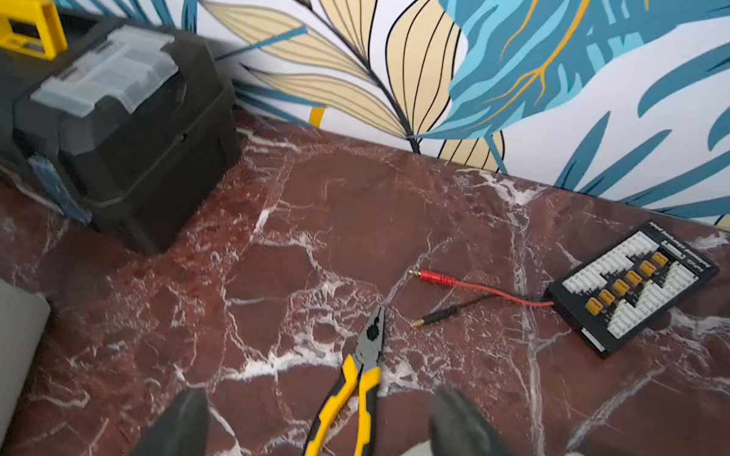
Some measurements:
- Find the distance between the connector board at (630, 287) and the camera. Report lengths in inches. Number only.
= 16.6
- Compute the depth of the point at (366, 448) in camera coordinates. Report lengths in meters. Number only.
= 0.355
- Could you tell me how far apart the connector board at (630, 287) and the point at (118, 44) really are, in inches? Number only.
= 22.0
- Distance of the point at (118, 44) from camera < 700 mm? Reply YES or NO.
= YES
